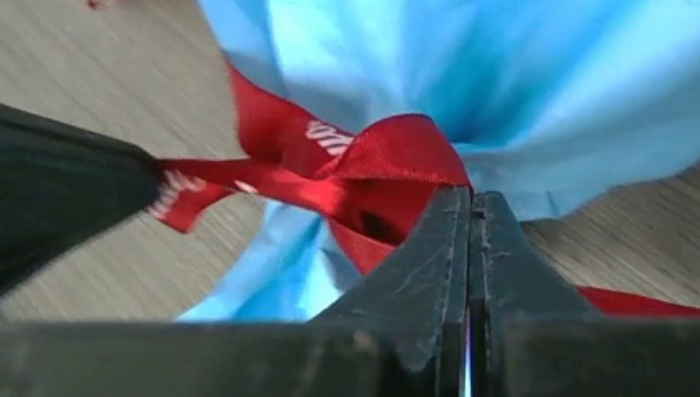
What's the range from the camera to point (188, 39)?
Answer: The scene depth at point (188, 39) is 335 millimeters.
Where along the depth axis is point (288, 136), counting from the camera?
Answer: The camera sees point (288, 136) at a depth of 194 millimeters.
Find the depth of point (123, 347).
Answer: The range from the camera to point (123, 347) is 37 millimeters.
